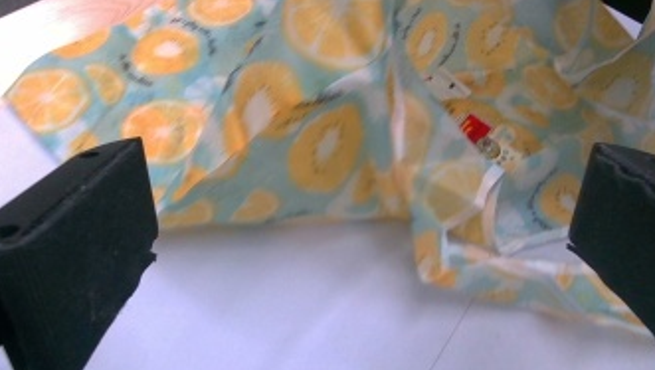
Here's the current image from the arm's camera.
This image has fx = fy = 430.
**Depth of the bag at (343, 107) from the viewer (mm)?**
196

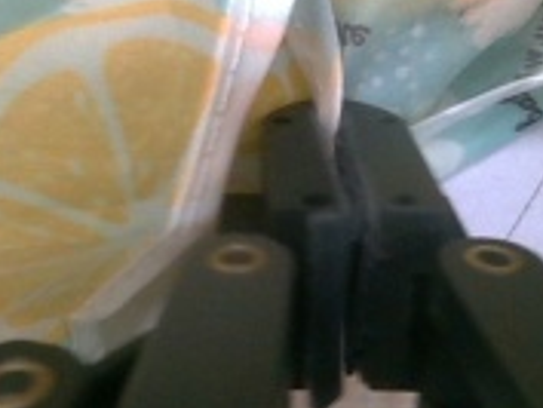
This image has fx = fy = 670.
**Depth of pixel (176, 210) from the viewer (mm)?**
98

